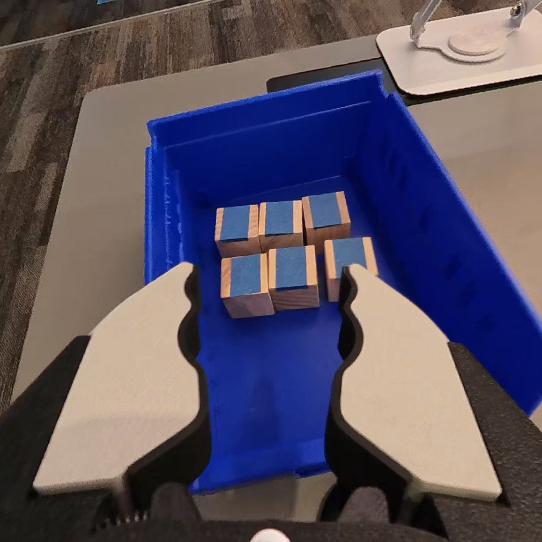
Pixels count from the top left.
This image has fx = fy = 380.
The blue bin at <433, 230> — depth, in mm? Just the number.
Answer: 281
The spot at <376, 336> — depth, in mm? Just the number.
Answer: 93
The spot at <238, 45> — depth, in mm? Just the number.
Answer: 2113
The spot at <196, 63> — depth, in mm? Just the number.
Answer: 2071
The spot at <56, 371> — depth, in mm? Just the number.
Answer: 81
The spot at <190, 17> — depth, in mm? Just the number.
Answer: 2390
